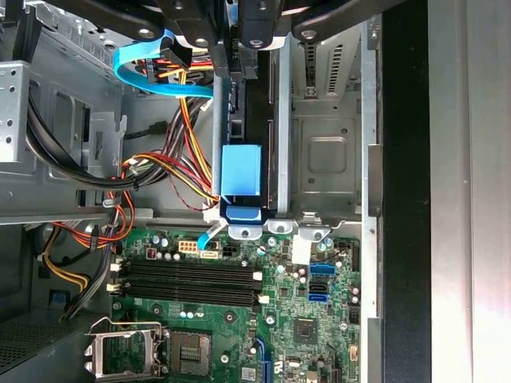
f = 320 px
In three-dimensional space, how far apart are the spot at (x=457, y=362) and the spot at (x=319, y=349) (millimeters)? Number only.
125

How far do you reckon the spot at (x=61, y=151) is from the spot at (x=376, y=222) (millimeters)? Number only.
228

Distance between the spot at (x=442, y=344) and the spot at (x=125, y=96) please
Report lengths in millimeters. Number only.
402

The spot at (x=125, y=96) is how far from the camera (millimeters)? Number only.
347

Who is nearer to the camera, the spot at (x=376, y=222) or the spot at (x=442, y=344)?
spot at (x=376, y=222)

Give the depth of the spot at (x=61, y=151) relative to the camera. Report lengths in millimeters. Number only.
239

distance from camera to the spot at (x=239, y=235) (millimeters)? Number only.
159

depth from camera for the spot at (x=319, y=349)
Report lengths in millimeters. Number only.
283

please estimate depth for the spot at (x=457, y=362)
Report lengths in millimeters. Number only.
282

